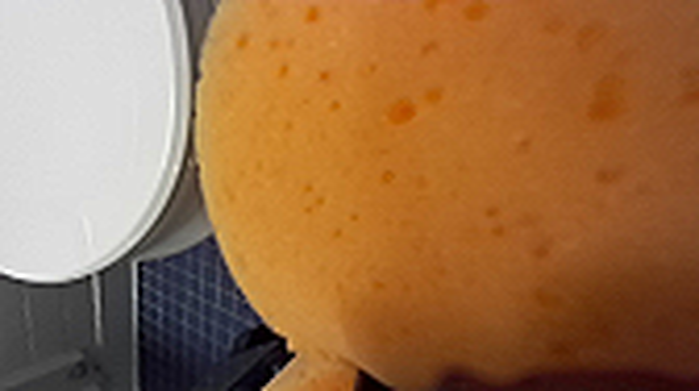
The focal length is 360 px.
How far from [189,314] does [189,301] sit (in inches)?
1.46

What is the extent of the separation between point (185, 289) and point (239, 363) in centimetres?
47.4

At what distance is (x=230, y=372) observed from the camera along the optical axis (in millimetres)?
559

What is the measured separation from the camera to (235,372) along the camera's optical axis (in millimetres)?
555

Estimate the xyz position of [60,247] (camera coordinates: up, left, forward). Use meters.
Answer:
(-0.039, 0.221, 0.285)

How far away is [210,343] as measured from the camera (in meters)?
0.962

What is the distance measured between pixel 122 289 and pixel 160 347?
205 mm

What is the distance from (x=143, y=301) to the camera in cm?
106.9

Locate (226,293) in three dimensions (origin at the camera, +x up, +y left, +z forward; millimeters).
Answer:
(-235, 280, 901)

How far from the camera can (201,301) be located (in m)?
0.952

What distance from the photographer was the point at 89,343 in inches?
38.85

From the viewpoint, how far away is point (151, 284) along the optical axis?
1.039 m

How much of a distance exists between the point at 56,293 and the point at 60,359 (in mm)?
178

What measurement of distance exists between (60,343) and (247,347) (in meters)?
0.568

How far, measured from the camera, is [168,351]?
3.457ft

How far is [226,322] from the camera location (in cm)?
91.9

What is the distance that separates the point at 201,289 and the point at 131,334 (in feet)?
1.181

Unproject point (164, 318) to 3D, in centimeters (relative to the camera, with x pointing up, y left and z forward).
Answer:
(-34.3, 50.2, 103.8)
